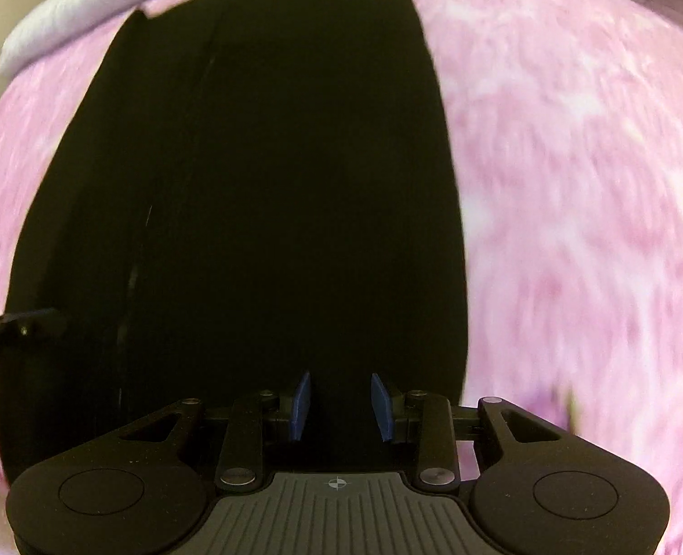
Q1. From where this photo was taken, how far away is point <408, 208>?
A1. approx. 19.8 cm

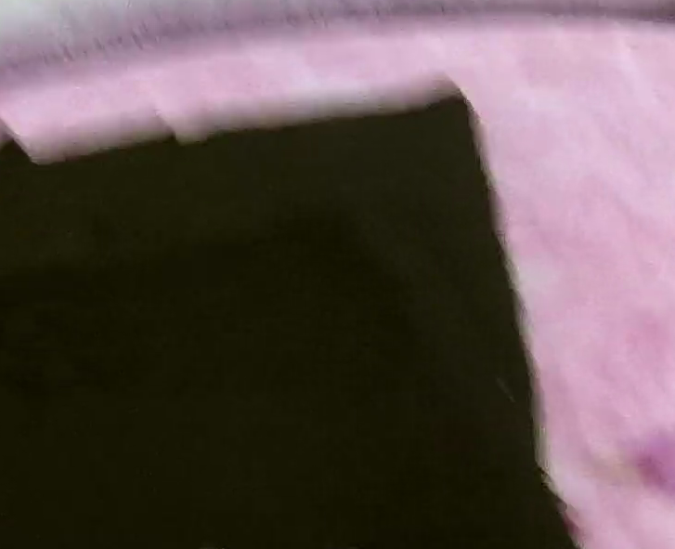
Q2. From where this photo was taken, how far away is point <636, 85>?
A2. approx. 53.0 cm

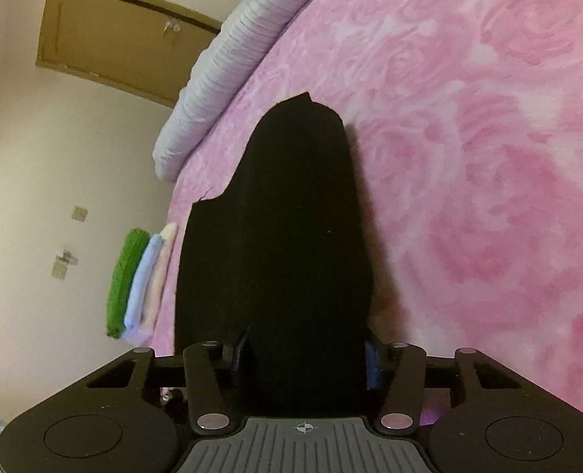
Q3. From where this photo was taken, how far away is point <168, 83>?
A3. approx. 159.4 cm

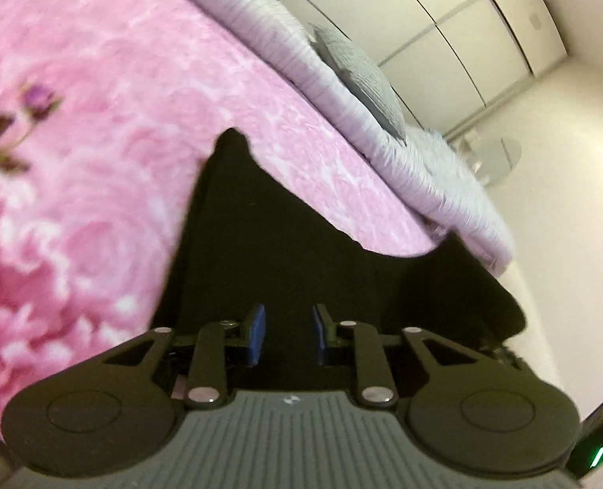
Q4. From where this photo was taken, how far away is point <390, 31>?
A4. approx. 160.1 cm

